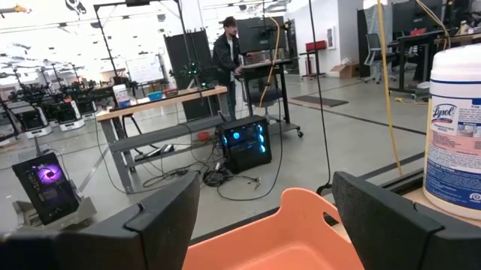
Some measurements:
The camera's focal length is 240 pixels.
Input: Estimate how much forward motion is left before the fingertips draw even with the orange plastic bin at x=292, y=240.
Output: About 0.16m along the axis.
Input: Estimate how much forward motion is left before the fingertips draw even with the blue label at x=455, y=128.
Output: About 0.15m along the axis.
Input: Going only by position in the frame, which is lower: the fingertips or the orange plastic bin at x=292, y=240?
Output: In the frame, the orange plastic bin at x=292, y=240 appears lower than the fingertips.
